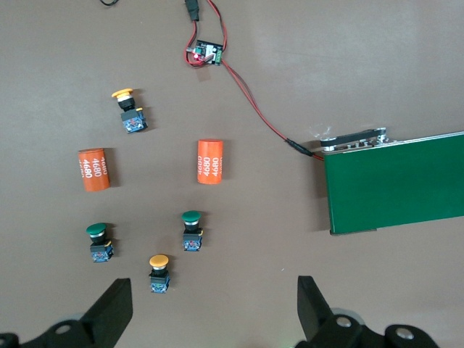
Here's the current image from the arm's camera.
> What distance lies between the small circuit board at column 208, row 51 and the tips of the gripper, in meters?
About 0.448 meters from the small circuit board at column 208, row 51.
> How far away does the green cap at column 192, row 215 sit from the point where this was shot, in meters?
Close to 0.571 meters.
